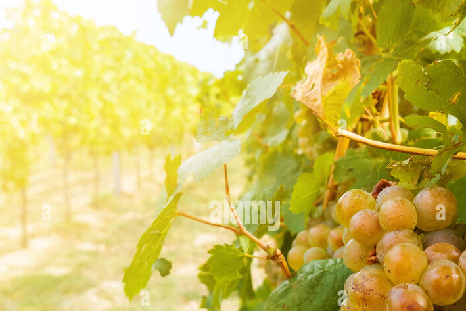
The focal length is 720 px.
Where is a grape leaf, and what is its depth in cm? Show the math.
Pixel: (149, 248)
Opposite edges: (125, 296), (179, 192)
Apparent size = √((179 − 125)² + (296 − 192)²) = 117 px
Actual size ≈ 4.8 cm
Distance = focal length × actual size ÷ apparent size = 720 × 4.8 ÷ 117 = 29.5 cm
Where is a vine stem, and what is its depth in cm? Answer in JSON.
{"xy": [401, 146], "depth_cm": 24.6}
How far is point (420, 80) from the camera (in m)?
0.227
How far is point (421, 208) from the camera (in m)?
0.221
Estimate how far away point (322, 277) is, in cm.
27.7
